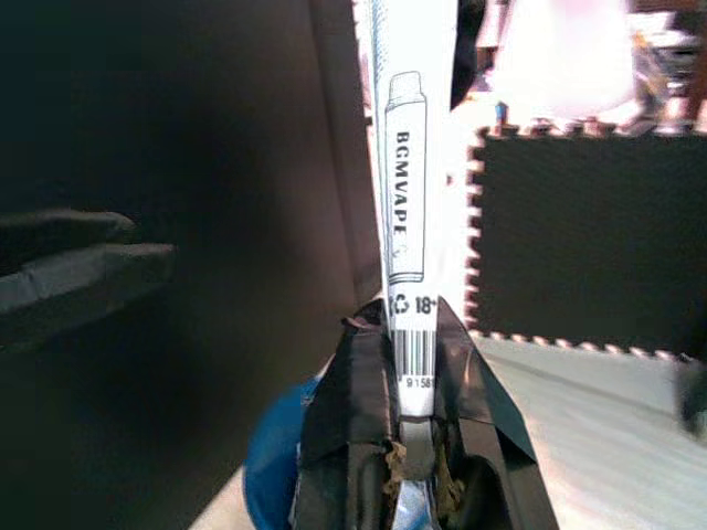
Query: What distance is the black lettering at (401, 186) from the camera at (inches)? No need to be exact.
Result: 3
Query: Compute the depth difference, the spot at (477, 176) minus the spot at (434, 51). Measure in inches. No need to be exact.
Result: 32
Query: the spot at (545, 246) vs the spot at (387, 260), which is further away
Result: spot at (545, 246)
